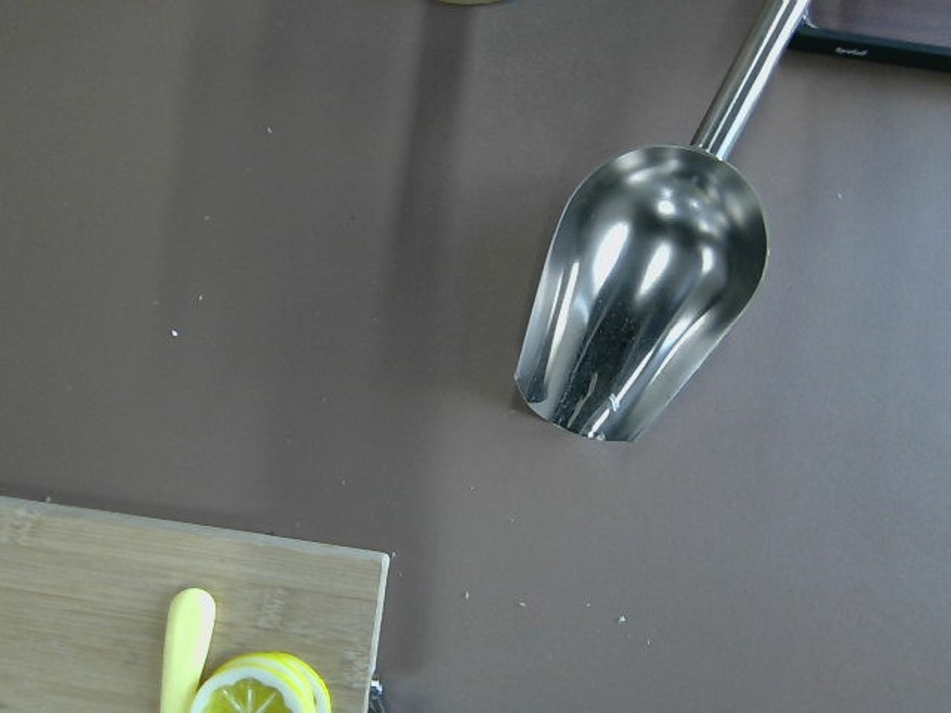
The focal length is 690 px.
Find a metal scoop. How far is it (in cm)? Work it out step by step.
Position in the image: (656, 263)
Edges: (596, 169), (766, 254)
Size in the image = sqrt((766 - 596)^2 + (254 - 169)^2) = 190 px
Physical size ≈ 8.7 cm
Depth = focal length * physical size / size in the image = 690 * 8.7 / 190 = 31.6 cm
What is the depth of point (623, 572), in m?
0.356
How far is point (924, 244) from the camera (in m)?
0.353
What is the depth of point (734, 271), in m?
0.322
